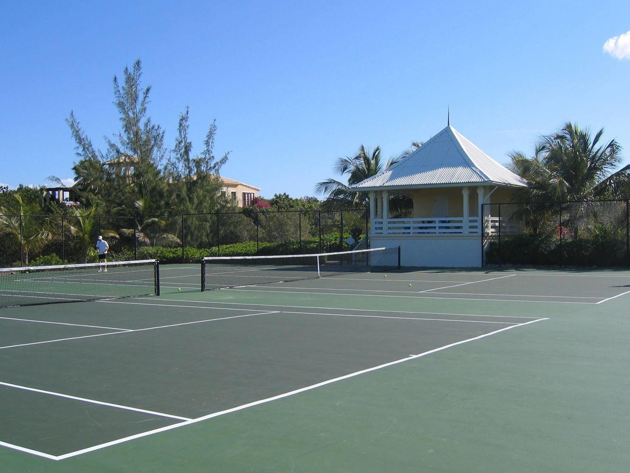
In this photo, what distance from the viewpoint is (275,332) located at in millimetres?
11205

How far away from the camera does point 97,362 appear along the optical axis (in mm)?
8930

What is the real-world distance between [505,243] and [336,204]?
1162 cm

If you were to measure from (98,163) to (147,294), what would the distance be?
2539 cm

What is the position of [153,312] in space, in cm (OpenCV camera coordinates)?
(-366, 173, 1457)

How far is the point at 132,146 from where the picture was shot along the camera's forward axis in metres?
42.1

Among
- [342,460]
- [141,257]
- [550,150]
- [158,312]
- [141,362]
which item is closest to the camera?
[342,460]

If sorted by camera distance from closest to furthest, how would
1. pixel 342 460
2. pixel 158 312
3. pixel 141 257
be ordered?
pixel 342 460 < pixel 158 312 < pixel 141 257

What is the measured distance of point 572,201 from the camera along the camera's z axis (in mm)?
27994

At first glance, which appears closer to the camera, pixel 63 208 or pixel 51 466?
pixel 51 466

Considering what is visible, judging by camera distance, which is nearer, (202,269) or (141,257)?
(202,269)

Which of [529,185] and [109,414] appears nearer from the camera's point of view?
[109,414]

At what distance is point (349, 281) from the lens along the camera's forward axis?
22260 mm

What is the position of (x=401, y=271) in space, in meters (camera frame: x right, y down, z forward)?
(3.67, 1.50, 27.02)

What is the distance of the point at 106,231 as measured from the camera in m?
36.1

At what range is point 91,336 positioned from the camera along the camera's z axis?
11.3 m

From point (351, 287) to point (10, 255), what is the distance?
1919 cm

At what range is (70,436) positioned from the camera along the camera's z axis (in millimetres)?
5658

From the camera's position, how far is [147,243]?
38241 millimetres

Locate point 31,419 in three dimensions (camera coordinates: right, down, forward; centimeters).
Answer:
(-273, 177, 622)

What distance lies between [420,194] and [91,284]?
1771cm

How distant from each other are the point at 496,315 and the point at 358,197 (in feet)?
79.2

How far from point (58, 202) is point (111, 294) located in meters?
25.9
